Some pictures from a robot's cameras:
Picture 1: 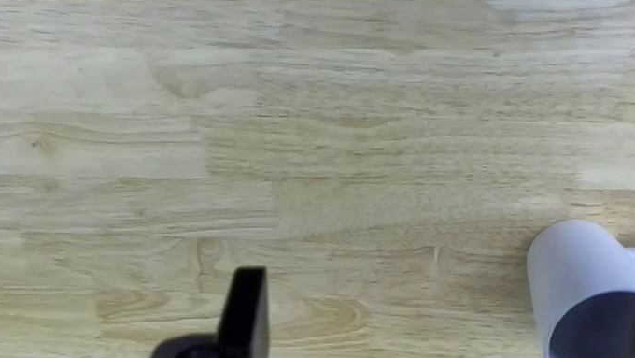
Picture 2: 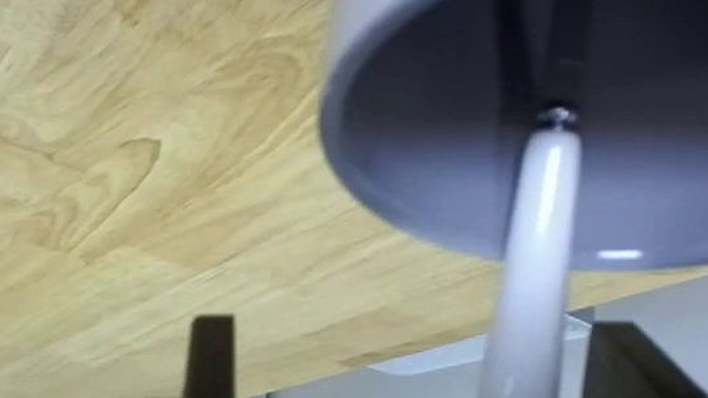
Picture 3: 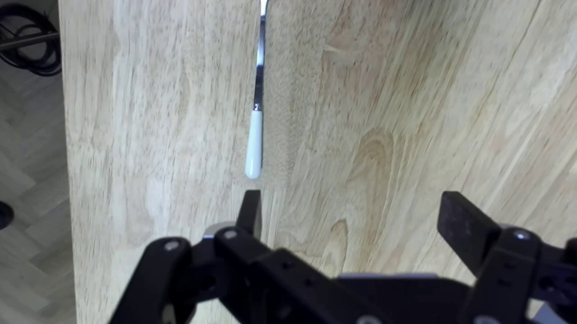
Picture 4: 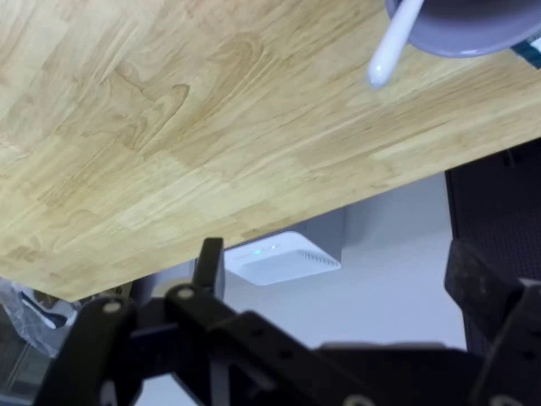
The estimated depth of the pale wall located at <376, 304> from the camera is 1102mm.
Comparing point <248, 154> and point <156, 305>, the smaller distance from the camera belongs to point <156, 305>.
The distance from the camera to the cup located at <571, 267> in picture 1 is 436mm.
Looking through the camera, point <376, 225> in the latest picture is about 1211mm away.
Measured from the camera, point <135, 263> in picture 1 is 584mm away.
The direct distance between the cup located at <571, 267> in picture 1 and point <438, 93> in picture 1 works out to 156mm.
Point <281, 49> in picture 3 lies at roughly 251mm from the camera.
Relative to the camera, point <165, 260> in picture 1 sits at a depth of 578mm.
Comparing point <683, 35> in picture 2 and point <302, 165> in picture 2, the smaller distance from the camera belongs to point <683, 35> in picture 2.
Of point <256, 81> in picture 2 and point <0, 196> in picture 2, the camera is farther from point <0, 196> in picture 2.
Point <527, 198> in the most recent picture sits 939mm from the camera.
